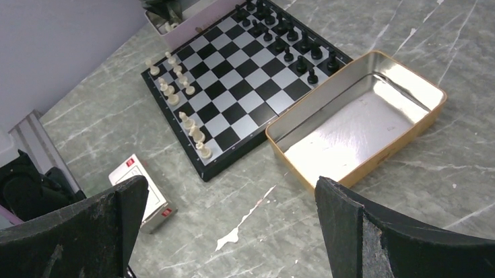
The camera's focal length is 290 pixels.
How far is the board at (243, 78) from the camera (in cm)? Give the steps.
Real span ≈ 28.3 cm
Edges: (171, 129), (312, 31)
Span in pixels = √((312 - 171)² + (129 - 31)²) = 172 px
Distance from the camera = focal length · real span / span in pixels = 290 · 28.3 / 172 = 47.7 cm
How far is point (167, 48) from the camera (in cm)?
60.2
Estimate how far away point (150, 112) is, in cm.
52.8
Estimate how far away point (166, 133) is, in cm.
49.4
